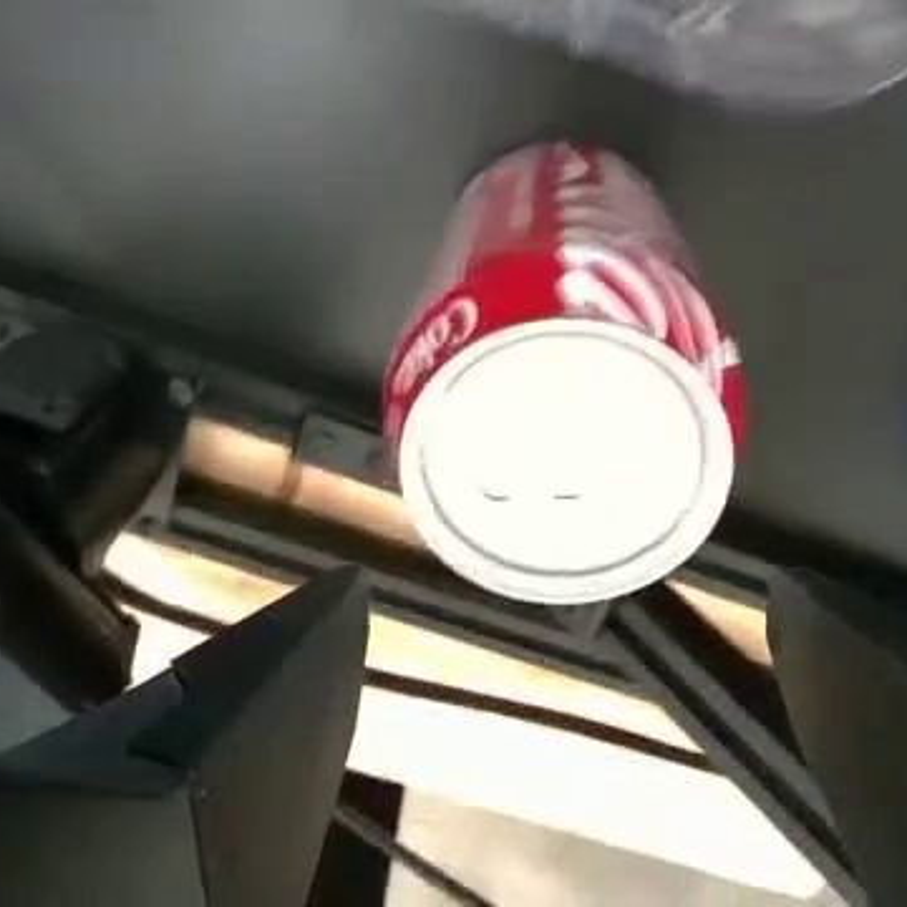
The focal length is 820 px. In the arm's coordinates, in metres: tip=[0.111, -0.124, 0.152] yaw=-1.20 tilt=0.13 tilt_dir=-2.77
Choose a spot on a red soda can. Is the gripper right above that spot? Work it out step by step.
Red soda can: pixel (558, 454)
Going straight down, the gripper lands at: (549, 462)
Error right in the picture: about 0.002 m
Error up in the picture: about 0.002 m
Picture right, in the arm's axes = (cos(yaw), sin(yaw)) = (cos(-1.20), sin(-1.20)) = (0.362, -0.932)
Picture up, in the arm's axes = (-sin(yaw), cos(yaw)) = (0.932, 0.362)
Move = error right * picture right + error up * picture up = 0.002 * (0.362, -0.932) + 0.002 * (0.932, 0.362) = (0.003, -0.001) m
New position = tip + move = (0.111, -0.124) + (0.003, -0.001) = (0.114, -0.125) m
Length of the move = sqrt(0.003^2 + (-0.001)^2) = 0.003 m
Lined up (within 0.02 m)? 0.003 < 0.02, so yes
